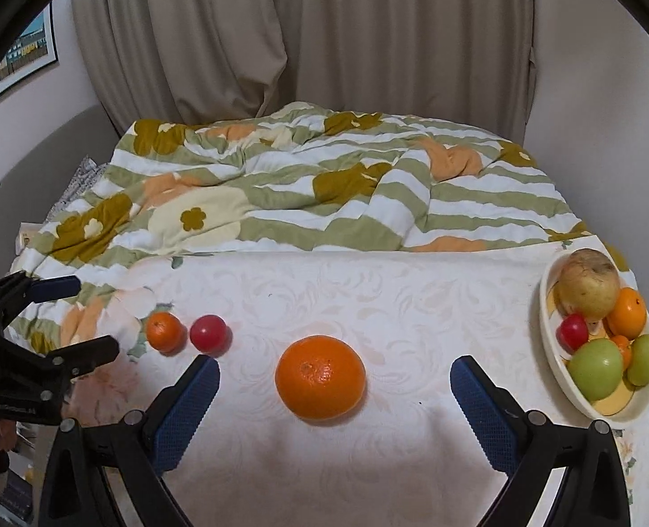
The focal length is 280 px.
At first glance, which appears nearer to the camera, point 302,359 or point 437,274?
point 302,359

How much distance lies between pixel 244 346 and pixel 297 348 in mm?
69

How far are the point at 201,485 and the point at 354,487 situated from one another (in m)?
0.11

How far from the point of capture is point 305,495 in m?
0.13

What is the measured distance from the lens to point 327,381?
150 mm

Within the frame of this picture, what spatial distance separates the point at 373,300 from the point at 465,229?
41.5 cm

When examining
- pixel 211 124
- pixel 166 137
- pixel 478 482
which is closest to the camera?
pixel 478 482

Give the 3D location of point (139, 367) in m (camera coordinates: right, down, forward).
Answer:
(-0.176, 0.095, 0.202)

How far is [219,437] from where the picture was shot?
0.16m

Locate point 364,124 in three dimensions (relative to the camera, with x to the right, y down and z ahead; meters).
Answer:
(0.152, -0.543, 0.959)

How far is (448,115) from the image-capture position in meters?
1.10

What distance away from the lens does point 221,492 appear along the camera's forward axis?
133 millimetres

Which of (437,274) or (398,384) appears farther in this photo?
(437,274)

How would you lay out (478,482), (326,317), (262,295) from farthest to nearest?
(262,295) → (326,317) → (478,482)

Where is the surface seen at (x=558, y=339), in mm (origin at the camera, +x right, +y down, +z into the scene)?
(213, 65, 174)

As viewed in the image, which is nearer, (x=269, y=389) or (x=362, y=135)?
(x=269, y=389)

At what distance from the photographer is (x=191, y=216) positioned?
1.997 ft

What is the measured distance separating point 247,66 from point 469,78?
39.09 inches

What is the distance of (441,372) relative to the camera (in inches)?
7.25

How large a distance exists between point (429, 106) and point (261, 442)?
1.39 metres

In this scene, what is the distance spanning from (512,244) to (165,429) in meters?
0.57

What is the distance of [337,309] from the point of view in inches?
9.09

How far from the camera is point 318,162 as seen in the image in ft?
2.52
